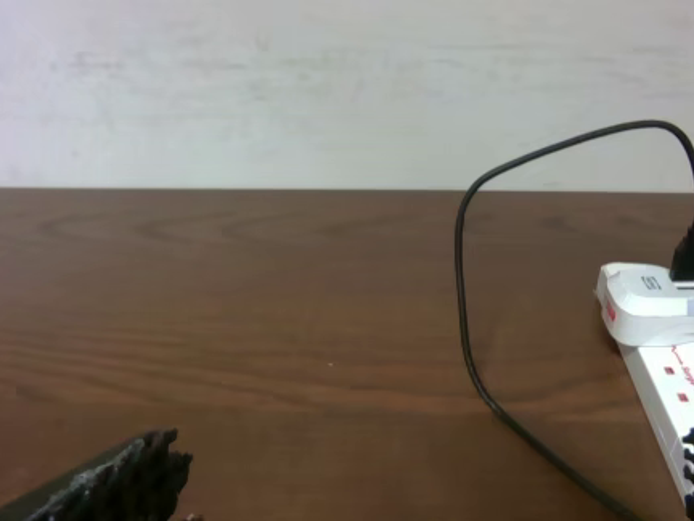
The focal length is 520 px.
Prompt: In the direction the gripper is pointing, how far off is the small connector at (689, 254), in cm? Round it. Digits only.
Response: 24

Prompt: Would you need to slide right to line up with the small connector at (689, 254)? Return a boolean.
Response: True

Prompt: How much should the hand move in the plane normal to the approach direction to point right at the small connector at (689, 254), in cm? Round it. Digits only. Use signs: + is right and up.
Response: [17, -5]

